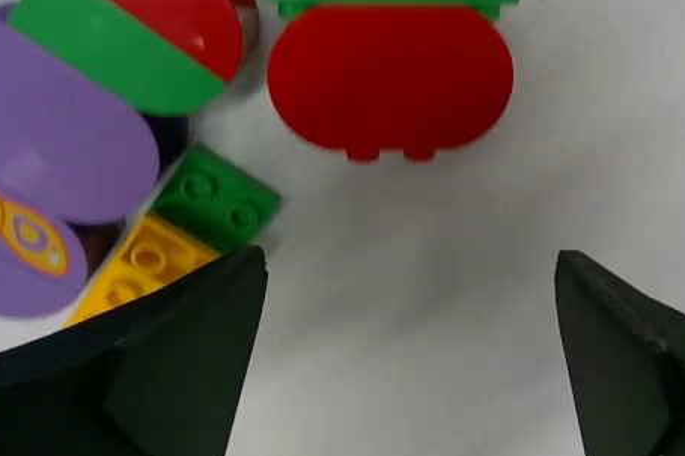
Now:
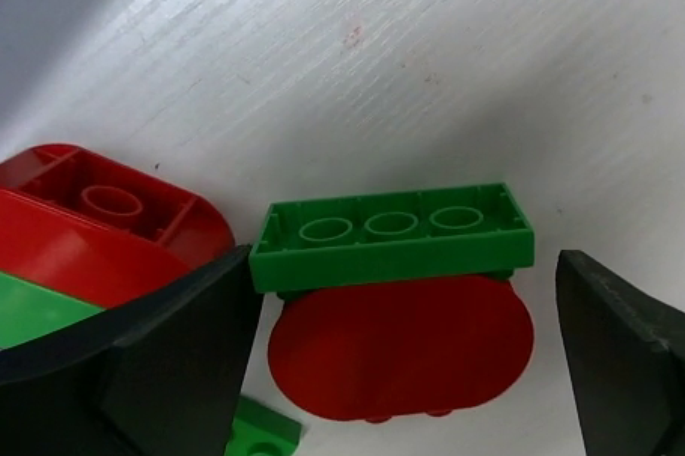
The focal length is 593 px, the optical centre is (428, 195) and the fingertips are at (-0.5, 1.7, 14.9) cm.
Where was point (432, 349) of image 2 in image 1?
[420, 82]
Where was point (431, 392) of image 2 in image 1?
[414, 129]
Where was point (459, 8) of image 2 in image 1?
out of view
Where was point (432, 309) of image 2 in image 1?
[424, 39]
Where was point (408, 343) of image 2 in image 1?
[398, 73]
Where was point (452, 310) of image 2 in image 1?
[442, 43]
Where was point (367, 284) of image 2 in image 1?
[366, 4]
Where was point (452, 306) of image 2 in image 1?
[442, 38]
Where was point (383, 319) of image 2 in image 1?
[377, 45]
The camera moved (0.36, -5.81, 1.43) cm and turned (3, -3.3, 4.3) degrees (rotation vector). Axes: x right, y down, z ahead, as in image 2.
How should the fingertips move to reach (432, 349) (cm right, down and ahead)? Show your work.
In image 1: (420, 82)
Lens distortion: small
Corrected for the turn = (420, 82) rotated by (-3, 3.3, -4.3) degrees = (447, 113)
Disparity in y = 113 - 349 = -236 px
Pixels from centre = 113 - 195 = -82 px
Depth = (focal length × move down - pixels from centre × move ahead) / disparity = (593 × (-5.81) - (-82) × 1.43) / (-236) = (-3445.33 - (-117.26)) / (-236) = -3328.07 / (-236) = 14.1 cm
Right of the camera = (x - centre x) × depth / focal length = (432 - 428) × 14.1 / 593 = 0.1 cm
Down from the camera = (y - centre y) × depth / focal length = (349 - 195) × 14.1 / 593 = 3.7 cm
Offset = (right, down, depth) - fingertips = (0.1, 3.7, 14.1) - (-0.5, 1.7, 14.9) = (0.6, 2.0, -0.8) cm
Would closing now pinch that exact spot? yes
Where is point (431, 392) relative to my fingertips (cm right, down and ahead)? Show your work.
In image 1: (414, 129)
Lens distortion: small
Corrected for the turn = (414, 129) rotated by (-3, 3.3, -4.3) degrees = (444, 160)
Disparity in y = 160 - 392 = -232 px
Pixels from centre = 160 - 195 = -35 px
Depth = (focal length × move down - pixels from centre × move ahead) / disparity = (593 × (-5.81) - (-35) × 1.43) / (-232) = (-3445.33 - (-50.05)) / (-232) = -3395.28 / (-232) = 14.6 cm
Right of the camera = (x - centre x) × depth / focal length = (431 - 428) × 14.6 / 593 = 0.1 cm
Down from the camera = (y - centre y) × depth / focal length = (392 - 195) × 14.6 / 593 = 4.9 cm
Offset = (right, down, depth) - fingertips = (0.1, 4.9, 14.6) - (-0.5, 1.7, 14.9) = (0.6, 3.2, -0.3) cm
Would closing now pinch that exact spot? no
